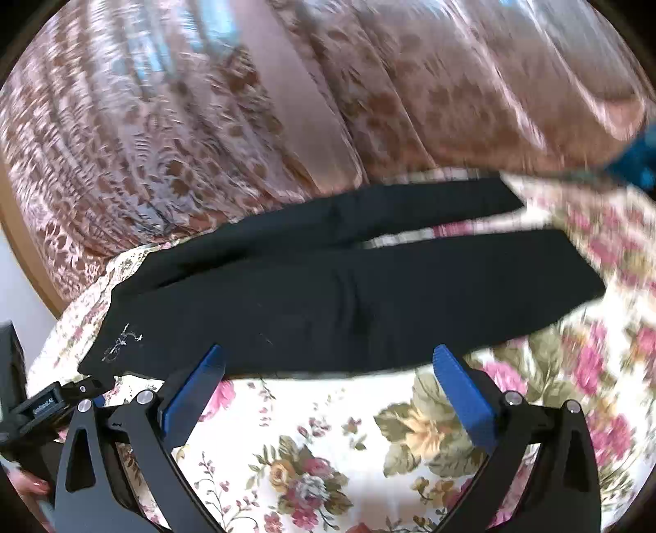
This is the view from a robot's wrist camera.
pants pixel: column 349, row 295
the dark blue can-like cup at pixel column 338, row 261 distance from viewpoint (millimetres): dark blue can-like cup not found
